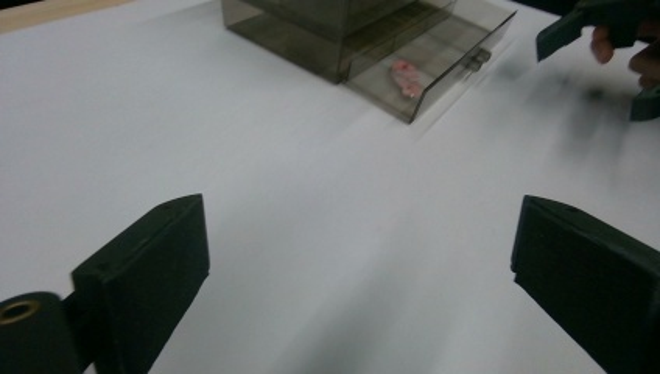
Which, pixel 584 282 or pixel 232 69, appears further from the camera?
pixel 232 69

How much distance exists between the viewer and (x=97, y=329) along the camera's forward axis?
59mm

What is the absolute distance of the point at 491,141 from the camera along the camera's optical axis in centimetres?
25.6

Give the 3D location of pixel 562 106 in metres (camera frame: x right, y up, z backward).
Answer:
(0.208, 0.072, -0.300)

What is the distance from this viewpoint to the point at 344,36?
0.246m

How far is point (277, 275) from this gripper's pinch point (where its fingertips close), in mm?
72

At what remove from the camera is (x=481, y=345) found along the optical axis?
156 millimetres

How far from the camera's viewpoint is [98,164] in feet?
0.642

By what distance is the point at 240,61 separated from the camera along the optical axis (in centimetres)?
28.3

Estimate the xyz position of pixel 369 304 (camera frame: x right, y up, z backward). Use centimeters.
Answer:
(1.9, -5.6, -16.2)

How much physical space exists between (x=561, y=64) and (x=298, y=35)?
282mm

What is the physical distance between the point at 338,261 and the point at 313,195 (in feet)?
0.146

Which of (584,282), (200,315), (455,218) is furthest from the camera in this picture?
(455,218)

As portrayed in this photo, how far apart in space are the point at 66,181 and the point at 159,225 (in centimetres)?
15.7

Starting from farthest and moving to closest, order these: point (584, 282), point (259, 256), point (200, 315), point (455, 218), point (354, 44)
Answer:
1. point (354, 44)
2. point (455, 218)
3. point (259, 256)
4. point (200, 315)
5. point (584, 282)

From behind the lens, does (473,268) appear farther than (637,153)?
No

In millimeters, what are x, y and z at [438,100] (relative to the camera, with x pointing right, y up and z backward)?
(90, 72, -282)

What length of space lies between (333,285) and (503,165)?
155mm

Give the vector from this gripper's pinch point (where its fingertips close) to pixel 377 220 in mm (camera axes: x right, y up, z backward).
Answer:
(18, -12, -81)

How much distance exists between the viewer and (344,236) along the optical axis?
7.27 inches

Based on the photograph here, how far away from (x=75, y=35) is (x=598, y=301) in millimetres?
370

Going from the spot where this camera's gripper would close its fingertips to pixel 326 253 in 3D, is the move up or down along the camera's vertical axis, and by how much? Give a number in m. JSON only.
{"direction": "down", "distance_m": 0.027}

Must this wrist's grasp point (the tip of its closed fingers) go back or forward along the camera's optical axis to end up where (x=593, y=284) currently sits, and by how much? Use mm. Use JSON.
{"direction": "back", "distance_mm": 44}

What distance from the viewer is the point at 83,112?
22.1cm

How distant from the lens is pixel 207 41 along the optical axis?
0.974ft

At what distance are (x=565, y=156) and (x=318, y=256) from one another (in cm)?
21.0
